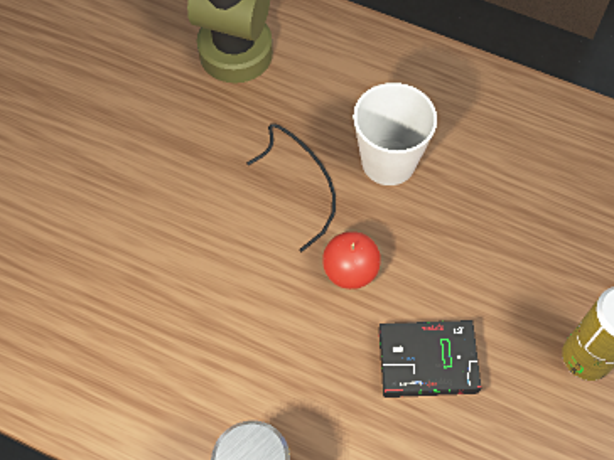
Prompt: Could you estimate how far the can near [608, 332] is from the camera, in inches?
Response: Roughly 30.5 inches.

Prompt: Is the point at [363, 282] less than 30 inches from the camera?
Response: Nope.

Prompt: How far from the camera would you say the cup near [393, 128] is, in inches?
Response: Roughly 39.3 inches.

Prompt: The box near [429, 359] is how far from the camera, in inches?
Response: Roughly 34.6 inches.

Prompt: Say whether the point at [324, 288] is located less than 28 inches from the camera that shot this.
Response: Nope.

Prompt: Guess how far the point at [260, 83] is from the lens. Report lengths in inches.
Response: Roughly 41.5 inches.

